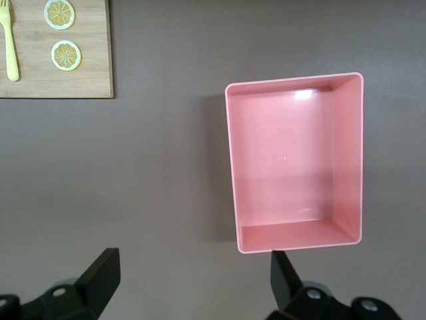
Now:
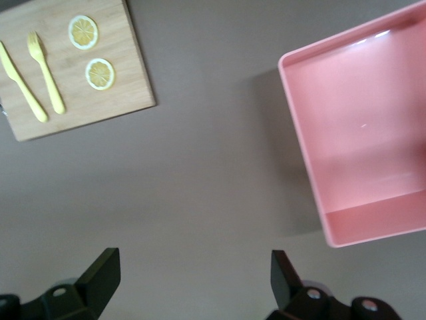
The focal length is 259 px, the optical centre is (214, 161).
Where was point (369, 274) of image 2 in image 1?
[268, 287]
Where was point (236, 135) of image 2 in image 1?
[180, 142]
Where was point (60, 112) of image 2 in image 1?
[12, 79]
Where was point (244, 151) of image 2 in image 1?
[184, 157]
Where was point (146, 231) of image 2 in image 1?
[73, 216]
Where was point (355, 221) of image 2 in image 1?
[263, 235]
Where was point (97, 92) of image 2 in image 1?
[58, 71]
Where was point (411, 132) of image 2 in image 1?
[318, 171]
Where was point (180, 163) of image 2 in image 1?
[123, 155]
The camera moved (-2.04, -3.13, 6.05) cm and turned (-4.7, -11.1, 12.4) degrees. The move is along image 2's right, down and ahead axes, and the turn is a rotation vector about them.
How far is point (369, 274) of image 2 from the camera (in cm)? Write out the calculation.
Match in image 1: (268, 287)
Lens distortion: small
With the camera's turn undone = (268, 287) rotated by (4.7, 11.1, -12.4) degrees = (345, 249)
Disparity in y = 249 - 274 = -25 px
Pixels from centre = 249 - 161 = 88 px
Depth = (focal length * move down - pixels from centre * move ahead) / disparity = (259 * (-3.13) - 88 * 6.05) / (-25) = (-810.67 - 532.4) / (-25) = -1343.07 / (-25) = 53.7 cm
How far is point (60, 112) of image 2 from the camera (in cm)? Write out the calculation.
Match in image 1: (12, 79)
Lens distortion: small
With the camera's turn undone = (12, 79) rotated by (4.7, 11.1, -12.4) degrees = (66, 103)
Disparity in y = 103 - 112 = -9 px, too small to triangulate
Estimated depth ≈ 52.5 cm
